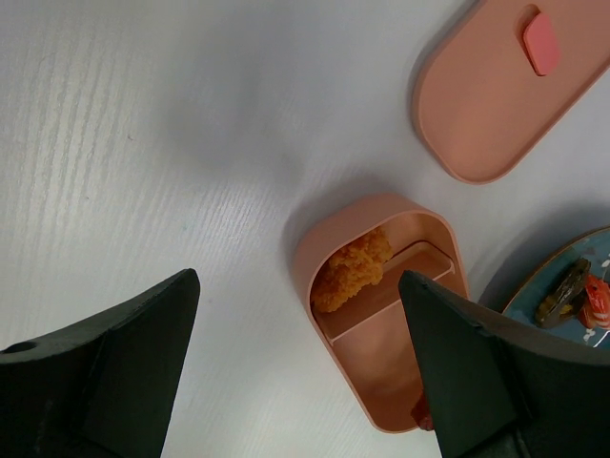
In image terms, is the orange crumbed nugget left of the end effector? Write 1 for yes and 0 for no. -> 0
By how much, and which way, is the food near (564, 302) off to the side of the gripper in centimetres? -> right 23.3
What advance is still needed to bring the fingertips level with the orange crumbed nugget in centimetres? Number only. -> 4.3
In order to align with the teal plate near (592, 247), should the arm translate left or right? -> right
